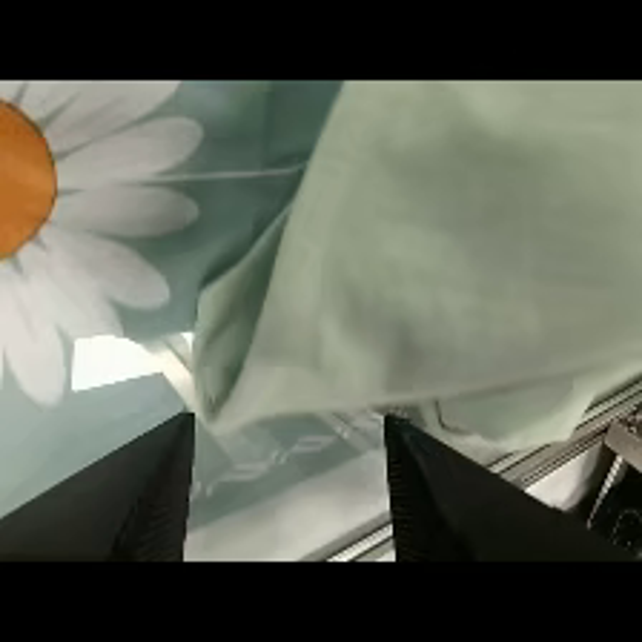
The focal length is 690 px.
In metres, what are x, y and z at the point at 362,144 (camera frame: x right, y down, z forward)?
(0.022, -0.064, 0.236)

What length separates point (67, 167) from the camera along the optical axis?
172 mm

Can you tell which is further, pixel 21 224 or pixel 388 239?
pixel 388 239

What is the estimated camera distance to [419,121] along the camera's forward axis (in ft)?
0.820

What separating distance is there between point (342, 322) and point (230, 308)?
56 mm

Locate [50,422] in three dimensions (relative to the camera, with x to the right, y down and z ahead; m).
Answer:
(-0.072, 0.026, 0.199)

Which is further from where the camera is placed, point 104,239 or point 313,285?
point 313,285

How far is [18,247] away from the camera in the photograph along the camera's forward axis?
17.2 centimetres

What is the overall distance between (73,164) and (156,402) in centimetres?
8.3

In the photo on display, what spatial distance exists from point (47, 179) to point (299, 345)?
0.115 metres

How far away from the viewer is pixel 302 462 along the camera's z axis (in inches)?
11.54

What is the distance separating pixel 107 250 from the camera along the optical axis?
189 mm

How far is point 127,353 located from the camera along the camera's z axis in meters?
0.208

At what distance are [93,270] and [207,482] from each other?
103mm

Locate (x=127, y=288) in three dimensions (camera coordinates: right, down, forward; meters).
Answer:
(-0.049, -0.013, 0.198)

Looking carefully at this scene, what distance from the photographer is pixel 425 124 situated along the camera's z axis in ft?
0.827

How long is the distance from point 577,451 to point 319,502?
12.02 inches

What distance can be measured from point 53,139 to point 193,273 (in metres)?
0.060

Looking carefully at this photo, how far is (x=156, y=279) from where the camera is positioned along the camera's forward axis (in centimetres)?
20.4

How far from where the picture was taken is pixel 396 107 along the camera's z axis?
9.42 inches

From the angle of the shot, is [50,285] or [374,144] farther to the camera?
[374,144]
